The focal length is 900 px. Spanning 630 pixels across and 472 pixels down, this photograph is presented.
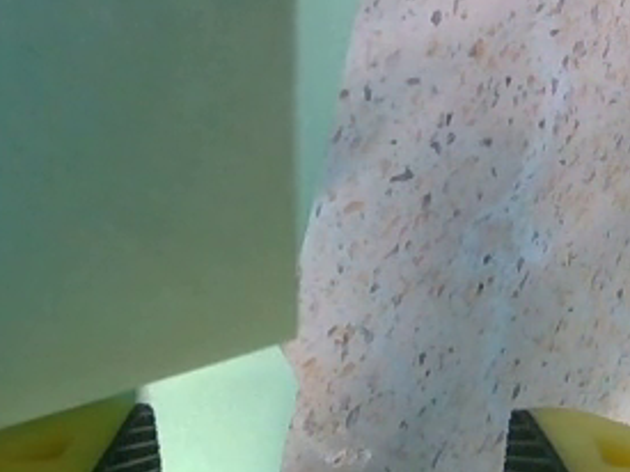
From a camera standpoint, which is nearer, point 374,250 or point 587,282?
point 374,250

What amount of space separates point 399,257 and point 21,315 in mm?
64

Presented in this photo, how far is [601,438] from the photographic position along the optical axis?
8.2 cm

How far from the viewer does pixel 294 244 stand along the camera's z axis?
11.3cm

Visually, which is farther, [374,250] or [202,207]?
[374,250]

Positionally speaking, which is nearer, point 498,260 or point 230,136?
point 230,136

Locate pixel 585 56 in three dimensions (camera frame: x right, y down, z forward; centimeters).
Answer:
(5.0, -3.3, 16.0)

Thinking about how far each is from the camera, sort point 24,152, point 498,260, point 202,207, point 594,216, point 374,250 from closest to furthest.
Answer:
point 24,152, point 202,207, point 374,250, point 498,260, point 594,216

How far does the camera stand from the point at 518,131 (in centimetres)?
15.0

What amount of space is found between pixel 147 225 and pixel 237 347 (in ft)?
0.080

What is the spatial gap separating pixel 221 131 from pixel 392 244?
0.138ft

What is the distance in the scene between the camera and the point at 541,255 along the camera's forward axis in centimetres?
17.7

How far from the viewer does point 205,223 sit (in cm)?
10.0

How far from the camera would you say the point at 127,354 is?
9.7cm

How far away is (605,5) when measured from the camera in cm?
16.0

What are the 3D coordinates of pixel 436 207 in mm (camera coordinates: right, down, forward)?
(19, -5, 137)

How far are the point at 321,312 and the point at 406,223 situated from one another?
0.020 m

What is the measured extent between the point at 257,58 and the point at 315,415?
5.6 centimetres

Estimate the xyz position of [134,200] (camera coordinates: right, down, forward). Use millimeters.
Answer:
(-18, -4, 91)

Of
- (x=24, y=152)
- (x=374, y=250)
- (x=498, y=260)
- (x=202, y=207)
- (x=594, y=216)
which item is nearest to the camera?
(x=24, y=152)

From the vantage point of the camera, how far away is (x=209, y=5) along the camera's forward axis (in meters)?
0.089

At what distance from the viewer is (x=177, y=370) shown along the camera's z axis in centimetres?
10.4
